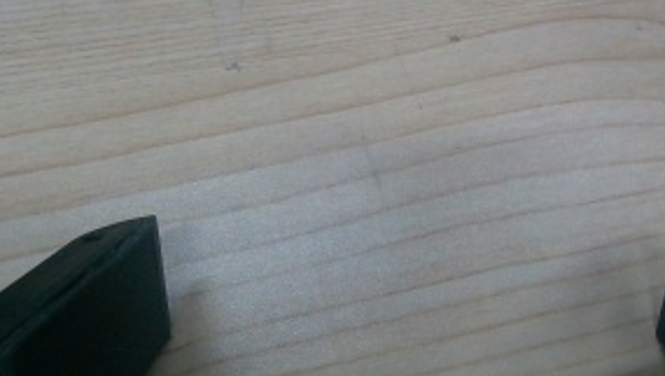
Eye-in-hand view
The point at column 306, row 136 — depth?
1: 62 mm 2: 120 mm

2: 120 mm

Check whether the distance from the camera to the point at column 127, row 316 is below 35 mm.
1: Yes 2: No

2: No

Using depth, how far is the point at column 320, row 342 from the point at column 577, row 321?
1: 87 mm 2: 51 mm

2: 51 mm

I'd like the distance from the camera to the point at column 617, row 274.
1: 47 mm 2: 22 mm 3: 11 mm 4: 100 mm

4: 100 mm

Which is the closer of the two, the point at column 320, row 342 or the point at column 348, row 12?
1: the point at column 320, row 342 2: the point at column 348, row 12

1: the point at column 320, row 342

Depth to the point at column 577, row 321, please.
1: 29 mm 2: 96 mm 3: 52 mm 4: 176 mm

2: 96 mm

From this vantage point, how far off is the point at column 404, row 176?
1: 113 mm 2: 60 mm 3: 32 mm 4: 17 mm

1: 113 mm

What's the 3D distance the point at column 617, row 274 to the point at column 306, row 136?
1: 74 mm 2: 157 mm

1: 74 mm

